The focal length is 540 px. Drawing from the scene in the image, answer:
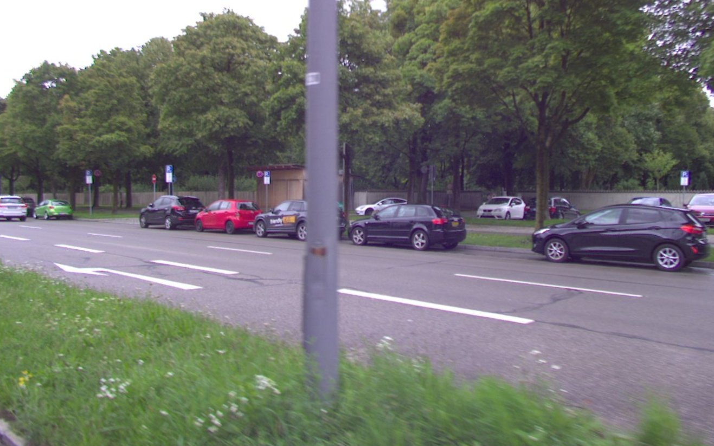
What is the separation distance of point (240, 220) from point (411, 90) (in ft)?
30.0

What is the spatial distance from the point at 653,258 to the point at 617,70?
17.0 feet

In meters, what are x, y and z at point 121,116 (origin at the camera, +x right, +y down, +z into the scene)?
(-17.02, -7.54, 39.47)

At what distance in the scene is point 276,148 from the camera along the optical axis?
29969 millimetres

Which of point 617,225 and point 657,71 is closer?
point 617,225

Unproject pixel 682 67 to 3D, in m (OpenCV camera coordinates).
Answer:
(8.47, -3.92, 13.50)

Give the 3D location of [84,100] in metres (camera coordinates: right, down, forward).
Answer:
(-22.16, -9.76, 44.50)

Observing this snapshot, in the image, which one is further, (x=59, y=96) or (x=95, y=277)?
(x=59, y=96)

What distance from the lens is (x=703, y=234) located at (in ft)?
38.2

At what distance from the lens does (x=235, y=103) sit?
97.7ft

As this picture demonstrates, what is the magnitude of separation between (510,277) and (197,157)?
1504 inches

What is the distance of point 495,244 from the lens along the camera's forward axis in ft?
58.7

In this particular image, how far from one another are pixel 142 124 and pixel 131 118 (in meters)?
1.01

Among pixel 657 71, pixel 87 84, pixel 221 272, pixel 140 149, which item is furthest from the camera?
pixel 87 84

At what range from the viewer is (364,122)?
20016 mm

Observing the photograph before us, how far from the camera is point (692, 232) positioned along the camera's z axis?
11556 mm

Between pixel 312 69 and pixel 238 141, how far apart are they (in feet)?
86.5

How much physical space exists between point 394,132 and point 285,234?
20.0ft

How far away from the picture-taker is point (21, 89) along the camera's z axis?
4324 cm

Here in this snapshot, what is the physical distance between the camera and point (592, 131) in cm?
3976

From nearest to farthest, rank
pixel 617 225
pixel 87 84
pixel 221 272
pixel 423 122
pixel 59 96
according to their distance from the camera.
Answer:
pixel 221 272 → pixel 617 225 → pixel 423 122 → pixel 59 96 → pixel 87 84

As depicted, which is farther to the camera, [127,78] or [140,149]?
[127,78]

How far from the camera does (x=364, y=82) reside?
21352 millimetres
